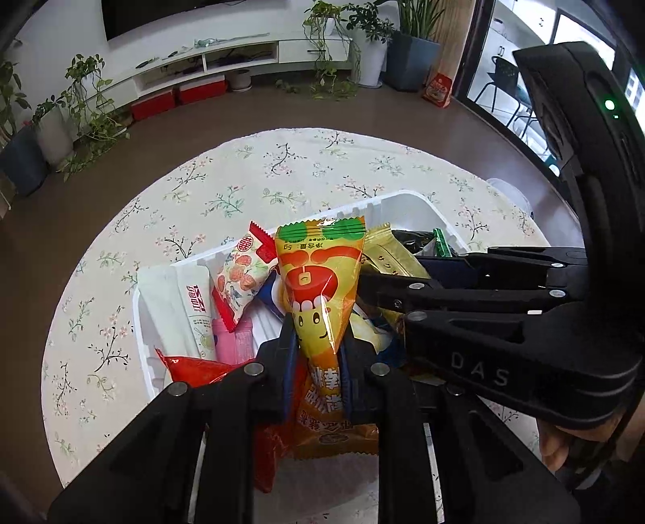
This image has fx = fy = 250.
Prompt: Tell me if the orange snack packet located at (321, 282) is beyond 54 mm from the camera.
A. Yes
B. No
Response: A

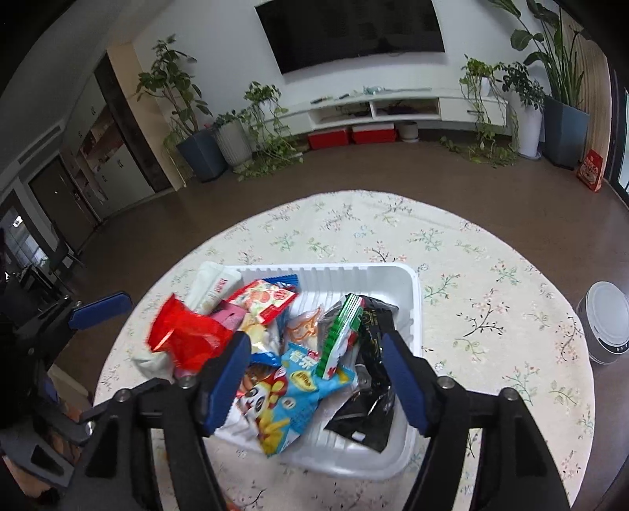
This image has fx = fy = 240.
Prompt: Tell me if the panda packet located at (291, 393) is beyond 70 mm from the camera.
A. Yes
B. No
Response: A

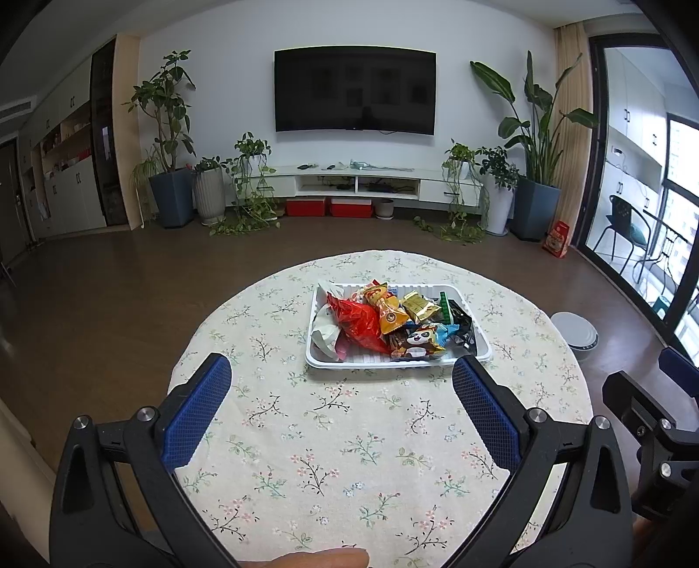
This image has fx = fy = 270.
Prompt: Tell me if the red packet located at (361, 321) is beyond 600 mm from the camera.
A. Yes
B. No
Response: B

